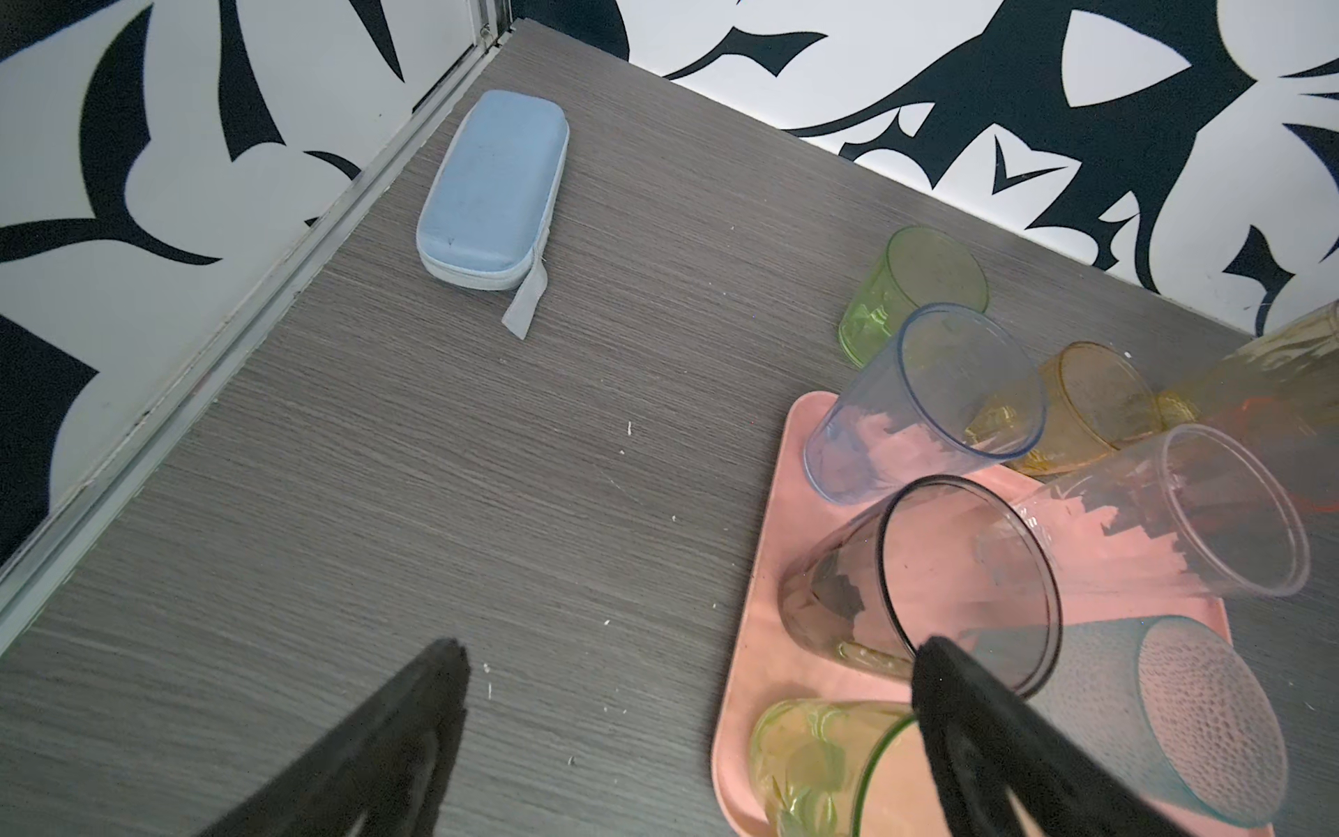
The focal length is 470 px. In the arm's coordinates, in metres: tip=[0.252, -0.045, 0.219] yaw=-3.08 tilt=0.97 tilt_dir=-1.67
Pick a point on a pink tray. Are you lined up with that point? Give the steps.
Pink tray: at (774, 669)
Spot straight below the gripper: (603, 667)
Gap right in the picture ≈ 0.106 m
Gap up in the picture ≈ -0.003 m
Picture right, in the arm's axes = (cos(yaw), sin(yaw)) = (cos(-3.08), sin(-3.08)) = (-0.998, -0.062)
Picture up, in the arm's axes = (-sin(yaw), cos(yaw)) = (0.062, -0.998)
Move = gap right × picture right + gap up × picture up = 0.106 × (-0.998, -0.062) + (-0.003) × (0.062, -0.998) = (-0.106, -0.004) m
Target = tip + move = (0.252, -0.045) + (-0.106, -0.004) = (0.146, -0.049) m
Length of the move = √((-0.106)² + (-0.004)²) = 0.106 m
Lined up (within 0.02 m)? 0.106 ≥ 0.02, so no
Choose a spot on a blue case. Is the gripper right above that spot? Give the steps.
Blue case: at (485, 216)
Spot straight below the gripper: (603, 667)
Gap right in the picture ≈ -0.107 m
Gap up in the picture ≈ 0.269 m
Picture right, in the arm's axes = (cos(yaw), sin(yaw)) = (cos(-3.08), sin(-3.08)) = (-0.998, -0.062)
Picture up, in the arm's axes = (-sin(yaw), cos(yaw)) = (0.062, -0.998)
Move = gap right × picture right + gap up × picture up = -0.107 × (-0.998, -0.062) + 0.269 × (0.062, -0.998) = (0.123, -0.262) m
Target = tip + move = (0.252, -0.045) + (0.123, -0.262) = (0.375, -0.307) m
Length of the move = √(0.123² + (-0.262)²) = 0.289 m
Lined up (within 0.02 m)? 0.289 ≥ 0.02, so no
